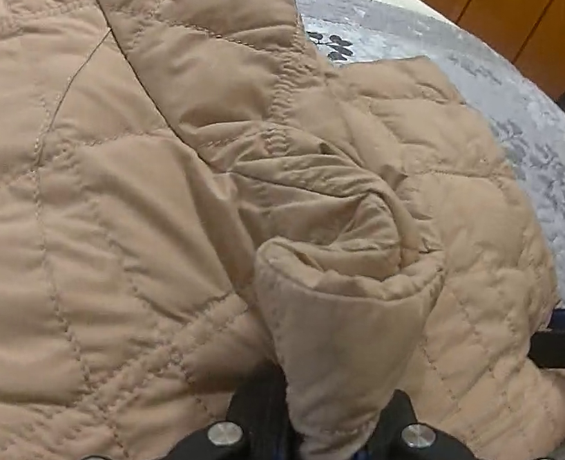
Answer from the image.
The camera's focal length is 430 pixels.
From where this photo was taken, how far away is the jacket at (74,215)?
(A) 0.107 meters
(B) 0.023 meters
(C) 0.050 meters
A
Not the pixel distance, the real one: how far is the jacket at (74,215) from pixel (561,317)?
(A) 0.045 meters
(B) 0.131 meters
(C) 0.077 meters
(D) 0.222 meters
D
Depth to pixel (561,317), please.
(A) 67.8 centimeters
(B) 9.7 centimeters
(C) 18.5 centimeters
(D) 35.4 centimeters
C
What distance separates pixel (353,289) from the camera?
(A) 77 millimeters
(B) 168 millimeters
A
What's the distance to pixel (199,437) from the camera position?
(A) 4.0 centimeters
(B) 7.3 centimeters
B
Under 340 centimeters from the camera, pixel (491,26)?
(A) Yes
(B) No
A
